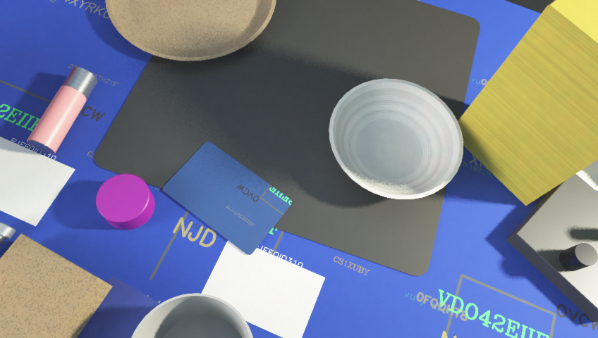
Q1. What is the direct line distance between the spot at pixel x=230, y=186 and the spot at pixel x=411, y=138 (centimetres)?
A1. 15

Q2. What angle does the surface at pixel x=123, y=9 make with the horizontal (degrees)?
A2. 21

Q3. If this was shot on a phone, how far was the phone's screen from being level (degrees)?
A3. 24

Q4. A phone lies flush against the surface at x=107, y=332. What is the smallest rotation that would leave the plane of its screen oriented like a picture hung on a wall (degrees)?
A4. 90

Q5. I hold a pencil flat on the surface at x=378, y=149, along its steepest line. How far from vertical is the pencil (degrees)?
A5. 90

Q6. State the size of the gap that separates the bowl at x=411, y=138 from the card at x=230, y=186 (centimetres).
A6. 5

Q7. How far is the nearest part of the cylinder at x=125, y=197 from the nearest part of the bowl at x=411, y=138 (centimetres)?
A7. 14

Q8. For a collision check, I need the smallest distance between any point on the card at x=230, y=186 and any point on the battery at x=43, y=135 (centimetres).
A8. 9

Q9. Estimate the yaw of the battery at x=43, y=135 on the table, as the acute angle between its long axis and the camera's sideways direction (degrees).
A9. 73

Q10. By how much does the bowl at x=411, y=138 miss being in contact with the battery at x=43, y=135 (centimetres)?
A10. 19

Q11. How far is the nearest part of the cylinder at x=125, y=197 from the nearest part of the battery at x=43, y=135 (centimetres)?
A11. 5

